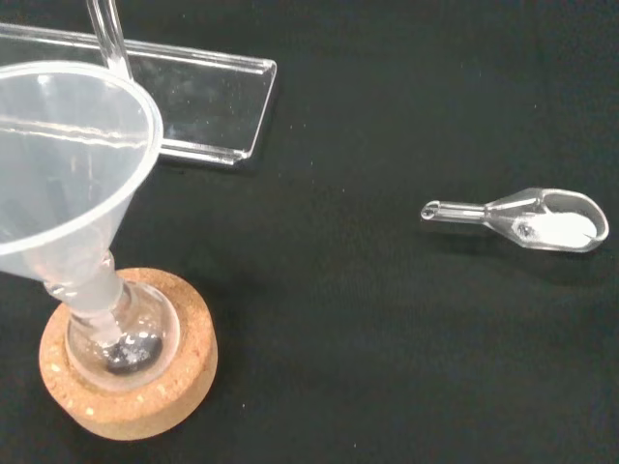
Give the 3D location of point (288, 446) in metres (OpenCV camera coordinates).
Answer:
(-0.011, 0.103, 0.287)

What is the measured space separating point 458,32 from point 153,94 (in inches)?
9.62

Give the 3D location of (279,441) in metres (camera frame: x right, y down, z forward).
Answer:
(-0.016, 0.101, 0.288)

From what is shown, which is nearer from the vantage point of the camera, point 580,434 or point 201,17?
point 580,434

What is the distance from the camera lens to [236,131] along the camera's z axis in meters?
0.403

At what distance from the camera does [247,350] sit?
31.4cm

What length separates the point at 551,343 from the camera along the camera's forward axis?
1.058 feet

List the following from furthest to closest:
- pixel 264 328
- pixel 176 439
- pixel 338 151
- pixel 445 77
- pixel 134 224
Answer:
pixel 445 77 > pixel 338 151 > pixel 134 224 > pixel 264 328 > pixel 176 439

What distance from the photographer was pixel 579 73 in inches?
17.78

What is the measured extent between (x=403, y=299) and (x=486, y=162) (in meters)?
0.123

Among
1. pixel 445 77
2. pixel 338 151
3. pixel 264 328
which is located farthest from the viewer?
pixel 445 77

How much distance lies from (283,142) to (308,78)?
0.067 meters

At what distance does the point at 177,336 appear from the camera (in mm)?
289

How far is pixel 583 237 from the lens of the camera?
1.162 ft

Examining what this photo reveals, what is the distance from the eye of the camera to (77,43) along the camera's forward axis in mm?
448

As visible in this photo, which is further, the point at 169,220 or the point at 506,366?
the point at 169,220

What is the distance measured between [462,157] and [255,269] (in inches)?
6.38

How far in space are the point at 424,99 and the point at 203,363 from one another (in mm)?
254

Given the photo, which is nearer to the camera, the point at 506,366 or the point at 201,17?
the point at 506,366

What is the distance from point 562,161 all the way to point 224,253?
233mm

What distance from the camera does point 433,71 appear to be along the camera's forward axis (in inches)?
17.64

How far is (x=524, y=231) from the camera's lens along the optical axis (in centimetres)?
35.6

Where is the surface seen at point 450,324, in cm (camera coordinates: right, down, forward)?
(7.6, 5.1, 32.7)
